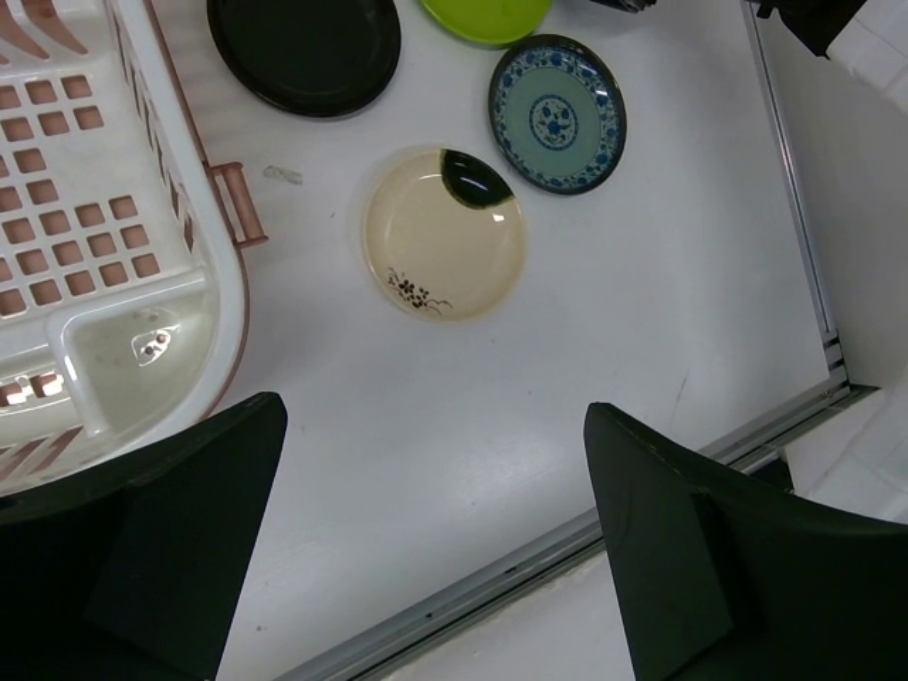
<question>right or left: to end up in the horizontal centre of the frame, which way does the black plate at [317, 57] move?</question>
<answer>right</answer>
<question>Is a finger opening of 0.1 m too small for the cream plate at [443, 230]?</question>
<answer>yes</answer>
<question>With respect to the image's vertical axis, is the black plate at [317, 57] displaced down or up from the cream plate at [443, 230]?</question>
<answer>up</answer>
